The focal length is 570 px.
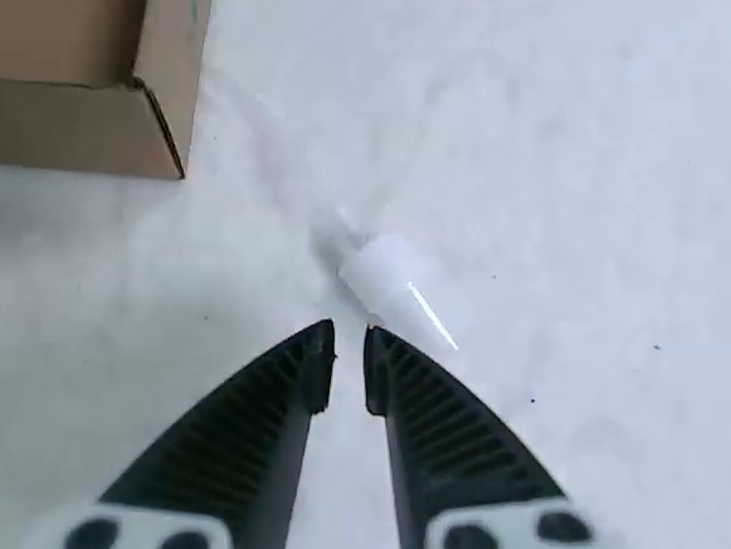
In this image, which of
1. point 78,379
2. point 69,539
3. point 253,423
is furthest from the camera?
point 78,379

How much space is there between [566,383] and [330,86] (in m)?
0.150

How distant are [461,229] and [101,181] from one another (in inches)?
5.27

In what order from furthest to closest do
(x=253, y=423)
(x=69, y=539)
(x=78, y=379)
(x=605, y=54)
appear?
(x=605, y=54)
(x=78, y=379)
(x=253, y=423)
(x=69, y=539)

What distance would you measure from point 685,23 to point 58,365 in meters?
0.307

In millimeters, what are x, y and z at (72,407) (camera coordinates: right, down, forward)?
(-92, 42, 181)

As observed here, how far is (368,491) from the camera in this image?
0.602 feet

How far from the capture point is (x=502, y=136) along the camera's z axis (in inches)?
9.34

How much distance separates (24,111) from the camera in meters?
0.163

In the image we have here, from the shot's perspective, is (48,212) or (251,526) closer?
(251,526)

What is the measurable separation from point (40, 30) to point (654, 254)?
10.11 inches

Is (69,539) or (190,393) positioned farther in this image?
(190,393)

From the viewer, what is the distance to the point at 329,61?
240mm

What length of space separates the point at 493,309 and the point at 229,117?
0.126m

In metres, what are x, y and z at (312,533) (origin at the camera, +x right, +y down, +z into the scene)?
(-0.017, 0.081, 0.178)

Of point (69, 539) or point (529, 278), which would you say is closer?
point (69, 539)

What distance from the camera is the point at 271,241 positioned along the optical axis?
209 millimetres

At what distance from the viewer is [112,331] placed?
0.625 feet

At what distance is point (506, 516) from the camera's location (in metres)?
0.077

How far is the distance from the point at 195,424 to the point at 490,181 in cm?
16.4

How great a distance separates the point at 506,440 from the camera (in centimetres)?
9.8

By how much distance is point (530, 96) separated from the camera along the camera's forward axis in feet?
0.807

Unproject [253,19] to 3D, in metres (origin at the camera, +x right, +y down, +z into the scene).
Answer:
(-0.047, -0.107, 0.242)
